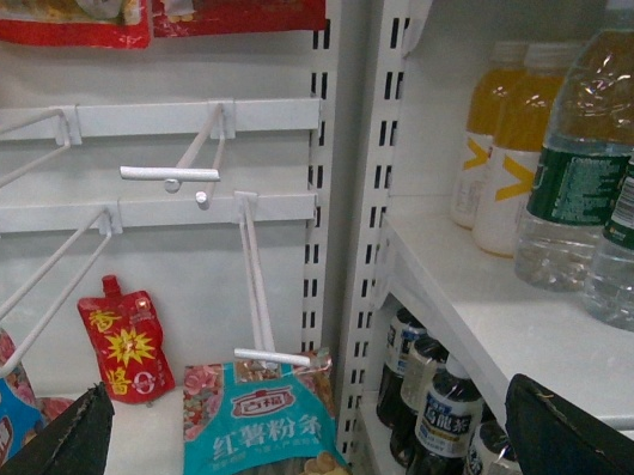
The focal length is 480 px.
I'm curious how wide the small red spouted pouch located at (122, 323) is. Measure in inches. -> 3.5 inches
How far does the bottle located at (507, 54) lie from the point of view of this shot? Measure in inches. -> 17.1 inches
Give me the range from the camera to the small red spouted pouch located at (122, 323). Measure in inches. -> 23.5 inches
